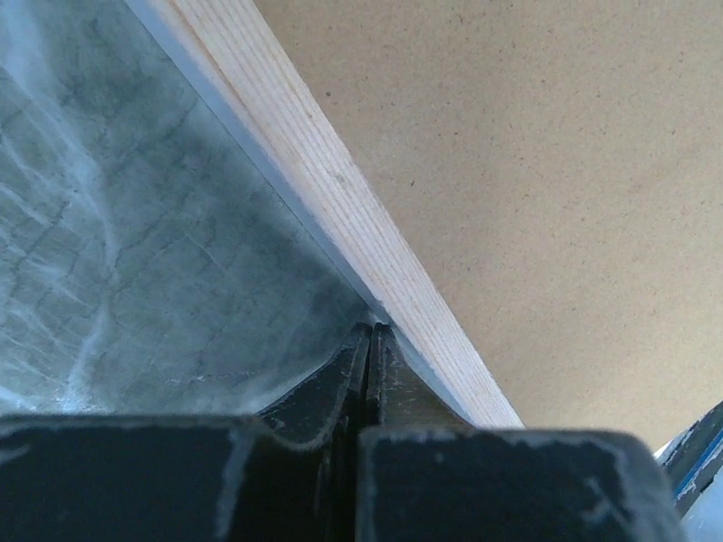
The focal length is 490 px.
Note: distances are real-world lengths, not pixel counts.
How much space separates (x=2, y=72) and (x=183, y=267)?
4.9 centimetres

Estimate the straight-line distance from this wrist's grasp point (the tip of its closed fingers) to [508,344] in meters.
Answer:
0.062

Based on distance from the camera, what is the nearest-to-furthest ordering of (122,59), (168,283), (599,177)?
(122,59)
(168,283)
(599,177)

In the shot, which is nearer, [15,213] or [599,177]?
[15,213]

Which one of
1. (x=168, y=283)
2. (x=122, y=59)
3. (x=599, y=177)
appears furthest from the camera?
(x=599, y=177)

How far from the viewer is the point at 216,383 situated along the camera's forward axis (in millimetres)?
133

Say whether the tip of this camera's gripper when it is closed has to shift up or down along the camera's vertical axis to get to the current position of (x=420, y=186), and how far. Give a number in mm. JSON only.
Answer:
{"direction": "up", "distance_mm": 43}

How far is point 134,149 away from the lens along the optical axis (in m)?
0.104

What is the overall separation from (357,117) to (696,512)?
20.25 inches

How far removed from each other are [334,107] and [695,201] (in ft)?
0.542

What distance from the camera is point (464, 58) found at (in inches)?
5.11

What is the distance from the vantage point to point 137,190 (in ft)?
0.351

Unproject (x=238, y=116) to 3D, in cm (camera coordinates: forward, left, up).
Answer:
(9.6, 2.4, 3.0)

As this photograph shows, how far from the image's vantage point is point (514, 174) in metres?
0.153

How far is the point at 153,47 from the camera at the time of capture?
0.324 ft

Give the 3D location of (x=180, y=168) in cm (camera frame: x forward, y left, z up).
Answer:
(10.9, 4.0, 2.2)

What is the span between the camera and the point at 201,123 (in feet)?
0.355

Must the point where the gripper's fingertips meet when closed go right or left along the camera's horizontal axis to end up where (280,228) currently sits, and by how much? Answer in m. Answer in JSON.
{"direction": "left", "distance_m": 0.024}

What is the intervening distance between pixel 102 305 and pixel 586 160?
0.494 ft

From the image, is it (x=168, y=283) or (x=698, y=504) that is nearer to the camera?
(x=168, y=283)

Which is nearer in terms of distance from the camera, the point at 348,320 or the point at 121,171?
the point at 121,171

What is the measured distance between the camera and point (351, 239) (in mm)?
118

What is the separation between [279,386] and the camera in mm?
145

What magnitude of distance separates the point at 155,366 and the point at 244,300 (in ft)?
0.087

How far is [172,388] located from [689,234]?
0.689 ft

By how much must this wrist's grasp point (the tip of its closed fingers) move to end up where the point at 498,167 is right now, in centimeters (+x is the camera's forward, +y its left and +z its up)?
(0.0, -3.9, 5.1)

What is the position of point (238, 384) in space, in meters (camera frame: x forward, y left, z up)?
(0.137, 0.034, -0.031)
